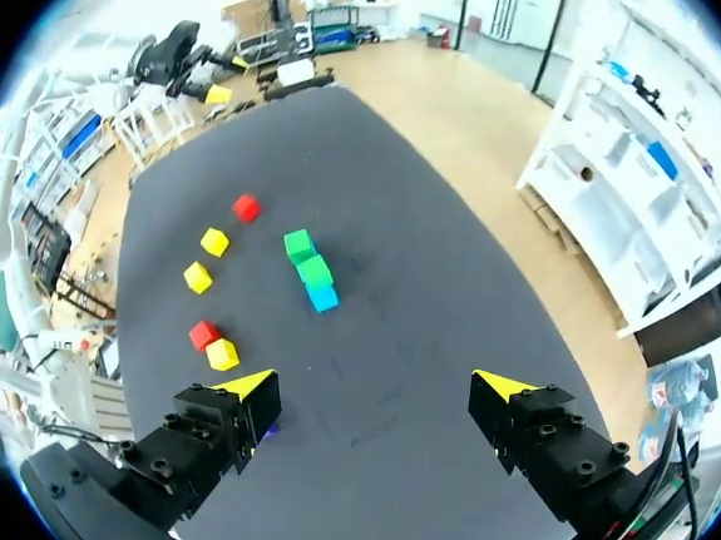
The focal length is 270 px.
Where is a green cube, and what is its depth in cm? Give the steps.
Position in the image: (316, 275)
Opposite edges: (307, 259), (321, 286)
Apparent size = √((321 − 307)² + (286 − 259)²) = 30 px
Actual size ≈ 3.5 cm
Depth = focal length × actual size / apparent size = 270 × 3.5 / 30 = 31.5 cm
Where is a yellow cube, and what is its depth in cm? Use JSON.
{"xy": [221, 352], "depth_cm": 27.7}
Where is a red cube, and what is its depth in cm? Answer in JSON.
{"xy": [246, 208], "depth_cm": 37.6}
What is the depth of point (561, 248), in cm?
128.7
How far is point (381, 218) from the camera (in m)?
0.406
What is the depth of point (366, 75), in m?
2.110
